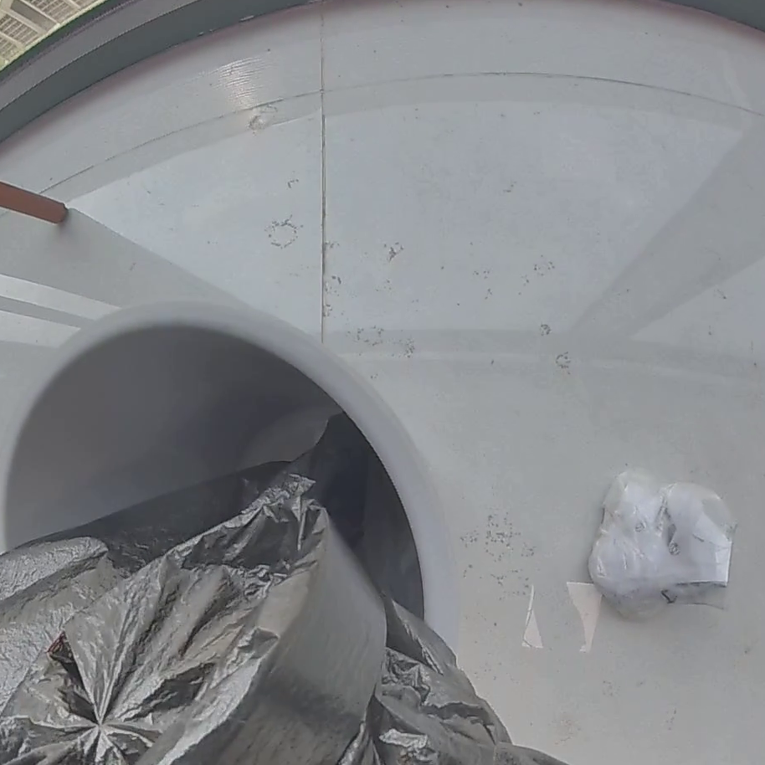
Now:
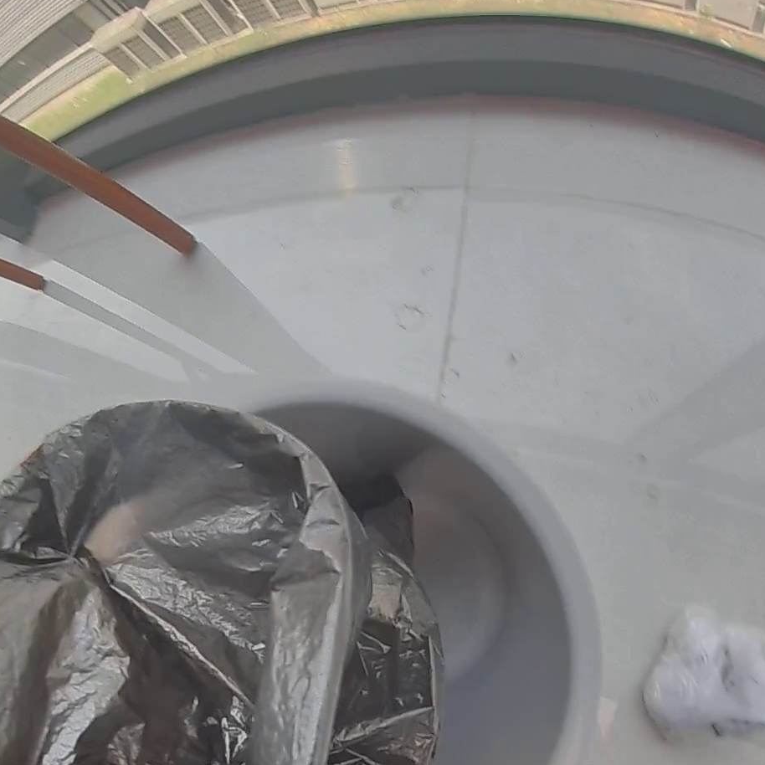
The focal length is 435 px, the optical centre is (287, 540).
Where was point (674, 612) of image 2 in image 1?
[607, 482]
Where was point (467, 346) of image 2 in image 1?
[345, 249]
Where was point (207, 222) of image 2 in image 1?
[78, 185]
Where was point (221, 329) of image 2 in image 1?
[106, 288]
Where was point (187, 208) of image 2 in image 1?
[58, 176]
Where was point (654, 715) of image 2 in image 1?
[603, 591]
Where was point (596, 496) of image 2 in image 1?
[503, 376]
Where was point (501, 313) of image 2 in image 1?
[374, 209]
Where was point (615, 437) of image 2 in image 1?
[513, 312]
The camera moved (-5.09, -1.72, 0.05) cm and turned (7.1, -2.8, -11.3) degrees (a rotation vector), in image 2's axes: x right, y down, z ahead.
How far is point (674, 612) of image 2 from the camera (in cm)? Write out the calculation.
Match in image 1: (607, 482)
Lens distortion: too large to triangulate
Estimated depth ≈ 28.1 cm
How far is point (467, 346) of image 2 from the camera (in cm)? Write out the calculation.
Match in image 1: (345, 249)
Lens distortion: too large to triangulate
Estimated depth ≈ 35.1 cm
